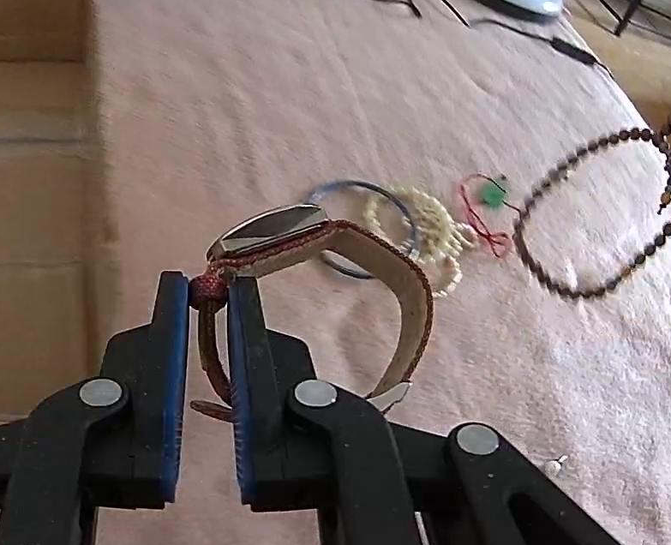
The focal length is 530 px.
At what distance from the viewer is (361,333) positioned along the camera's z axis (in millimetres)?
274

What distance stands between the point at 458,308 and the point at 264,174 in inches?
5.48

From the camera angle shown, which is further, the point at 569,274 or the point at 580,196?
the point at 580,196

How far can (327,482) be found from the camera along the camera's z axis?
0.07 meters

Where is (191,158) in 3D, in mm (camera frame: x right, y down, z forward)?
(-83, -66, 293)

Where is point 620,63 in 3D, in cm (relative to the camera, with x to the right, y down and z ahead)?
(97.2, -59.3, 145.5)

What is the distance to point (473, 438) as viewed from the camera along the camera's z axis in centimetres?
8.0

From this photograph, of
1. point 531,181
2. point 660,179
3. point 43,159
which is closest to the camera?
point 43,159

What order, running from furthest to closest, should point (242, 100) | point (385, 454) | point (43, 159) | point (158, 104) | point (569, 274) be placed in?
point (569, 274) > point (242, 100) > point (158, 104) > point (43, 159) > point (385, 454)

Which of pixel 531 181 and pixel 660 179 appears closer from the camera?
pixel 531 181

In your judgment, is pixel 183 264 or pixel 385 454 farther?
pixel 183 264

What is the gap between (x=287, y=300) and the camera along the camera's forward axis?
0.878 feet

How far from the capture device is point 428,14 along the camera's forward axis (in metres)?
0.49

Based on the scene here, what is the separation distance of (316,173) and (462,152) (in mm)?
125

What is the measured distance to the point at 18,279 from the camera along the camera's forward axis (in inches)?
8.41

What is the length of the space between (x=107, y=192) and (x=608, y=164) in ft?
1.46

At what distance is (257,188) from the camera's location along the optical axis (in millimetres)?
298

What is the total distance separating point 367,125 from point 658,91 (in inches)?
63.87

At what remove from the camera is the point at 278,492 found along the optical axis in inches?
2.94

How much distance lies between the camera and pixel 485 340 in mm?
301

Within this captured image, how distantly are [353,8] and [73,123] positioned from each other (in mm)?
295

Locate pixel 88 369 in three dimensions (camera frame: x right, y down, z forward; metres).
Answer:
(-0.103, 0.046, 0.209)

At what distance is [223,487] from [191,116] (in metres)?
0.22
